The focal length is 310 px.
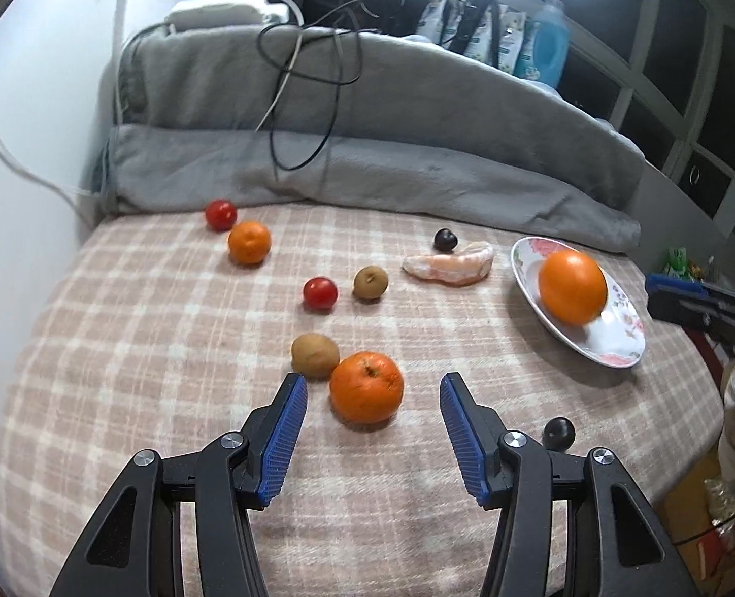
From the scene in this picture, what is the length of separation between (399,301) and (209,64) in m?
0.328

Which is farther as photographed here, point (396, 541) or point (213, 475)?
point (396, 541)

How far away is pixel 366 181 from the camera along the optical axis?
0.321 meters

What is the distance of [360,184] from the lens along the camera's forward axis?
1.057 ft

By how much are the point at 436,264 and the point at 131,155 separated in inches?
13.59

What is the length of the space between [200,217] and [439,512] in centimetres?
32.6

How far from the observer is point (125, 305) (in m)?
0.190

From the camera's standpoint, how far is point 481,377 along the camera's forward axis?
0.679 ft

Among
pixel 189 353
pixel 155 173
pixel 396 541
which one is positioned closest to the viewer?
pixel 396 541

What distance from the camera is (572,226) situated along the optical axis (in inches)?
15.33

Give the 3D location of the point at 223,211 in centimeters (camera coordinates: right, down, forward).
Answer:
(-13.4, -8.0, 26.0)

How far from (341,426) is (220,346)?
0.306 ft

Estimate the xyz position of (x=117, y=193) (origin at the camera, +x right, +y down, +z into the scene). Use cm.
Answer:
(-27.2, -11.4, 24.3)

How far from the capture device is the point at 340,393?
157 mm

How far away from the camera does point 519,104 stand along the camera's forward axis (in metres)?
0.309

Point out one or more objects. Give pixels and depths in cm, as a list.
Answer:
- dark plum (444,240): 30.4 cm
- grey blanket (379,164): 31.4 cm
- peeled citrus segment (450,270): 26.6 cm
- brown fruit (314,355): 17.6 cm
- small tangerine (249,242): 23.3 cm
- plate (619,336): 24.3 cm

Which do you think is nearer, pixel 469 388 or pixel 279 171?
pixel 469 388

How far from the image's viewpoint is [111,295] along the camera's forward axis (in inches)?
7.60
